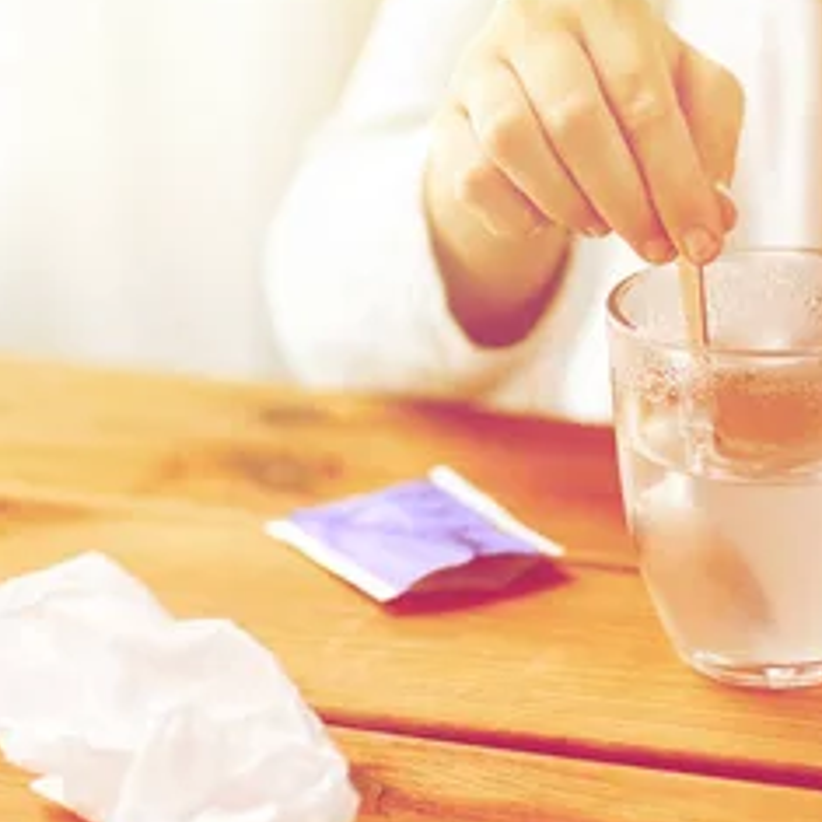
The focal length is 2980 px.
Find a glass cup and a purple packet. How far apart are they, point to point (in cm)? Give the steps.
Glass cup: at (785, 456), depth ≈ 78.8 cm
Purple packet: at (417, 540), depth ≈ 87.5 cm
Difference across the image ≈ 11.2 cm
Depth difference = 87.5 - 78.8 = 8.7 cm
Total distance = √(difference across the image² + depth difference²) = √(11.2² + 8.7²) = 14.2 cm
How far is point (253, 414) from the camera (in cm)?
98.9
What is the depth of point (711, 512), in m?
0.788
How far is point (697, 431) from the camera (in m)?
0.794
